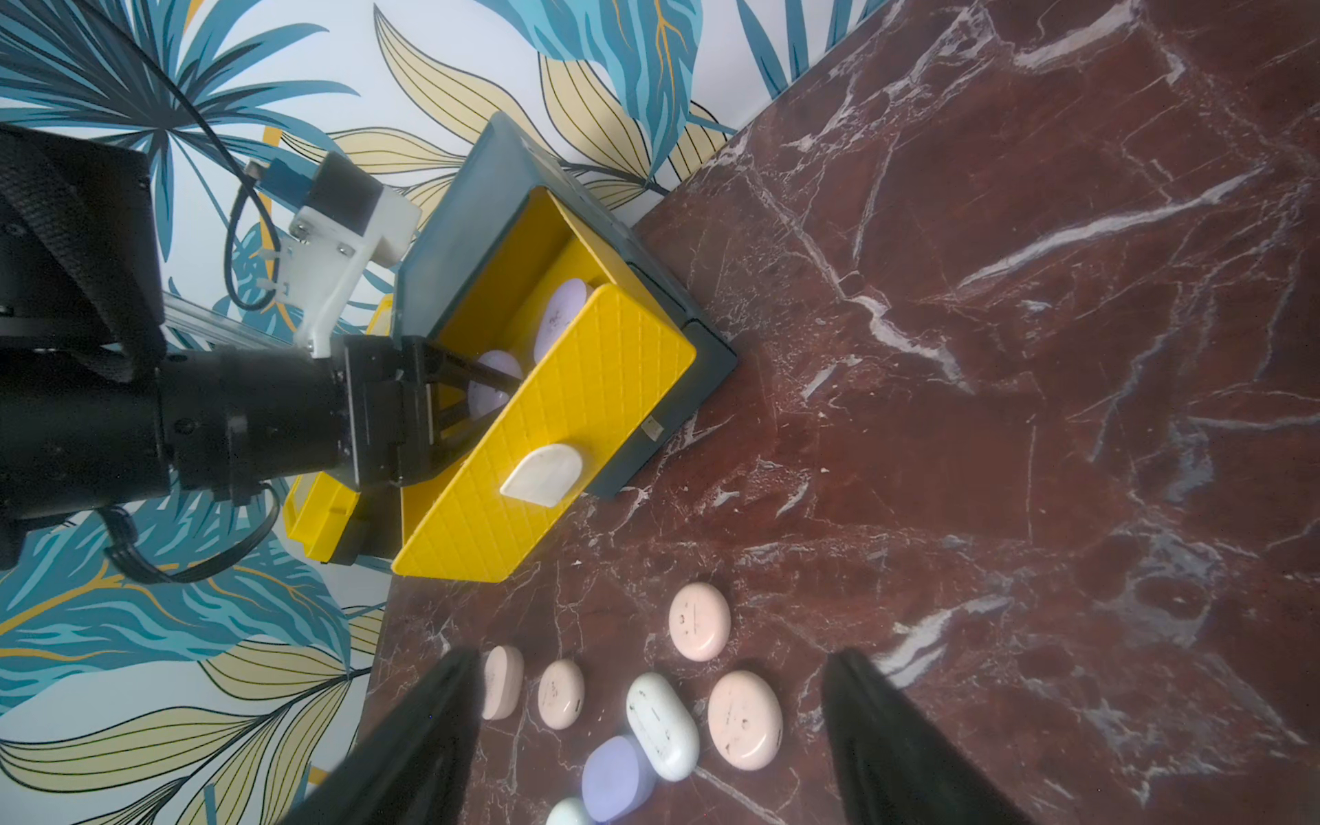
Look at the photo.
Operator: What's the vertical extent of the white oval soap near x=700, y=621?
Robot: 2.1 centimeters
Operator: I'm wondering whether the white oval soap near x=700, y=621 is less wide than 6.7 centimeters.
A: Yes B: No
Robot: A
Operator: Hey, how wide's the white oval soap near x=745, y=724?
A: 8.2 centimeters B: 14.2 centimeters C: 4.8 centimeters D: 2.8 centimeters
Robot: C
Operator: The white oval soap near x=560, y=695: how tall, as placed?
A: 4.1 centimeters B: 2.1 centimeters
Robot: B
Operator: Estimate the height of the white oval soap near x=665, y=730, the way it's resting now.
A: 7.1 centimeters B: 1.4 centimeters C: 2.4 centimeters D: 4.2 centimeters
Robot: C
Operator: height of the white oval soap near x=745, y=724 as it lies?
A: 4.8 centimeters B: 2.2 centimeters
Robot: B
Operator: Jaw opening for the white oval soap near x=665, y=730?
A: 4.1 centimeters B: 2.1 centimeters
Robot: A
